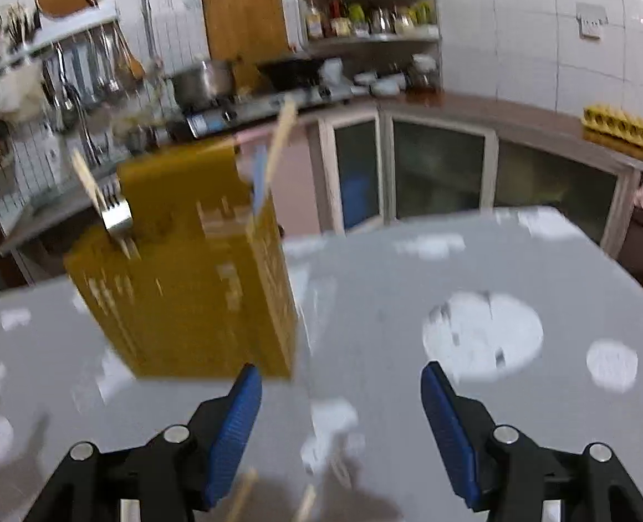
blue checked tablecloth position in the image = Not in this picture
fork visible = Yes
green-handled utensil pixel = Not in this picture
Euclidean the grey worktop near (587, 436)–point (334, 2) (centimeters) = 196.0
